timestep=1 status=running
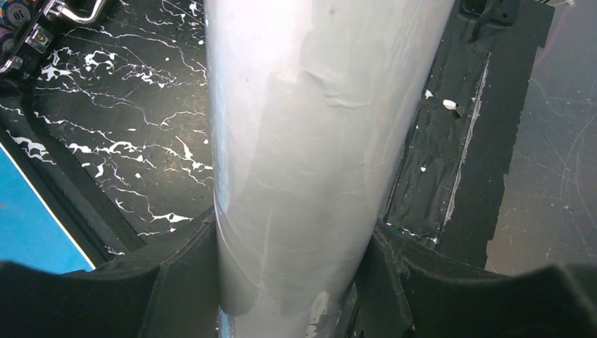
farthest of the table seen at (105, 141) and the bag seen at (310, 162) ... the table
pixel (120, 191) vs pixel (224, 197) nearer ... pixel (224, 197)
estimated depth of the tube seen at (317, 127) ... 7 centimetres
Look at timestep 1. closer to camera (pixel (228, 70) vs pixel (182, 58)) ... pixel (228, 70)
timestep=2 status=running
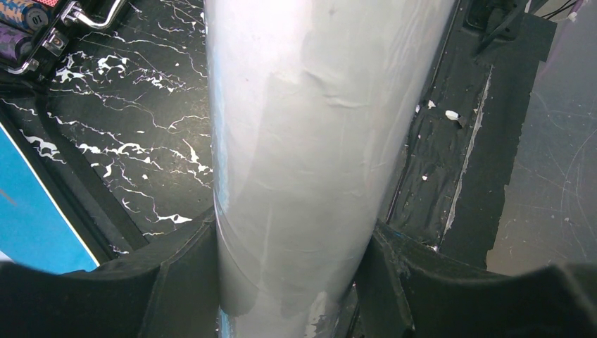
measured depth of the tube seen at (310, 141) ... 7 centimetres
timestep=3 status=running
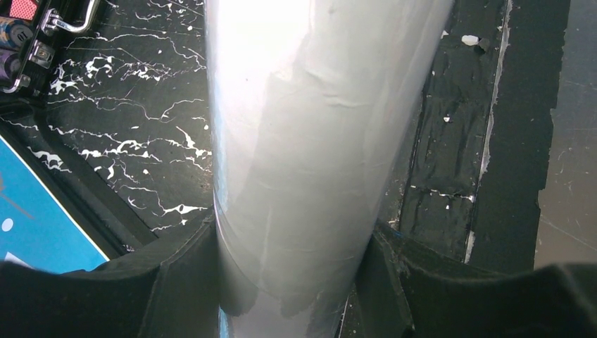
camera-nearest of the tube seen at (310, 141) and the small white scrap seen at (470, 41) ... the tube
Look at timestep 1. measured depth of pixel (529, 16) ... 40 centimetres
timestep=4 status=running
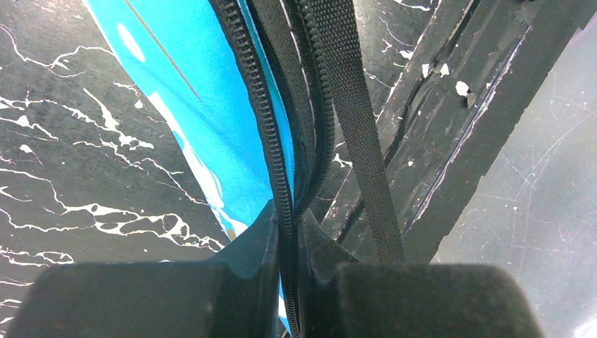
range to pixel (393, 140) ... 31 centimetres
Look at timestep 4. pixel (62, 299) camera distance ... 3 centimetres
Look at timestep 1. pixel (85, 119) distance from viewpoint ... 38 centimetres
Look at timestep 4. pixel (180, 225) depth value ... 28 centimetres
